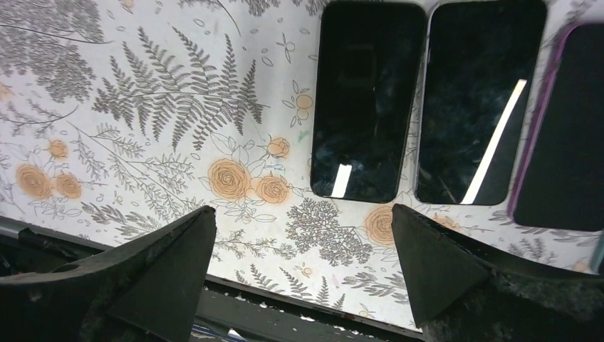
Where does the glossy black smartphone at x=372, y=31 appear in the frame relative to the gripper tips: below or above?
The glossy black smartphone at x=372, y=31 appears above the gripper tips in the frame.
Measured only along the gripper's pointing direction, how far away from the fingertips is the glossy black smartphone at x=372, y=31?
0.131 meters along the approach axis.
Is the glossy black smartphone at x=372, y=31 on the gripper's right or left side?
Pretty sure it's right.
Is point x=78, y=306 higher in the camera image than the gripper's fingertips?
No.
